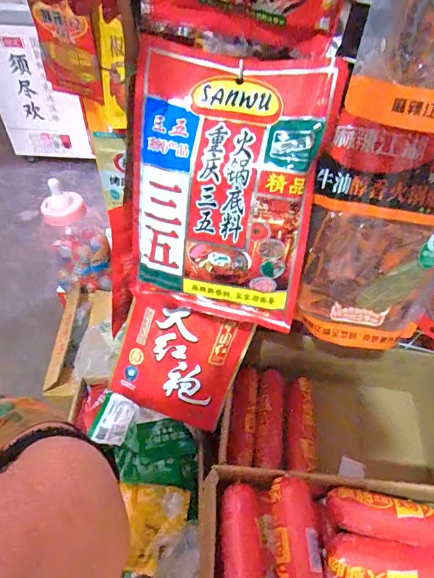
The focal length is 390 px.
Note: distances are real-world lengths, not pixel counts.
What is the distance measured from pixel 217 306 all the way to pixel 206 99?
0.664 feet

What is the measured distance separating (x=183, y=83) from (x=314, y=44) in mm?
116

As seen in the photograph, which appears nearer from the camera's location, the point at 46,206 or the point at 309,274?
the point at 309,274

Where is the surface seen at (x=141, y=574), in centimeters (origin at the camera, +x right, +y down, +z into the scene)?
(-11.9, 45.2, 61.4)

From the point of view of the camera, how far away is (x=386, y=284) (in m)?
0.418

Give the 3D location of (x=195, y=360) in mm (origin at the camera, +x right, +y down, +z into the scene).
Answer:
(-31, 100, 547)

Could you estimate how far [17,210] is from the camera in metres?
1.830

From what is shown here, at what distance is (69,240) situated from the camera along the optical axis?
111.4 centimetres

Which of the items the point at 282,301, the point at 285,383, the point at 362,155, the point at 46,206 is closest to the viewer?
the point at 362,155

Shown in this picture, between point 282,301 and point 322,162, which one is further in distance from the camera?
point 282,301

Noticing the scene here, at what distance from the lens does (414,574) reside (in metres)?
0.379

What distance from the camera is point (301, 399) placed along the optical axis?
2.103 ft

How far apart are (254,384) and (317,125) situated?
43.6 cm

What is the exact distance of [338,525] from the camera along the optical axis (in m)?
0.419

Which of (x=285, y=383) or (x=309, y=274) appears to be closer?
(x=309, y=274)

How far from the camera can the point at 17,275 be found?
1626 mm

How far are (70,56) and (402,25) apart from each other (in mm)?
641

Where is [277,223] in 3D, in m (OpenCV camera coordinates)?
(0.057, -0.061, 0.363)

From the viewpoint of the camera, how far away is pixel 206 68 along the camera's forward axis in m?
0.347

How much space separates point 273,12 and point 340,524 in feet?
1.626

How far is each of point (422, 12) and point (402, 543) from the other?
0.467 metres

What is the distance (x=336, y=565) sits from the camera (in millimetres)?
393

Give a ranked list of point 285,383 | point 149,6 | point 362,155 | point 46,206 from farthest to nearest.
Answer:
point 46,206, point 285,383, point 362,155, point 149,6
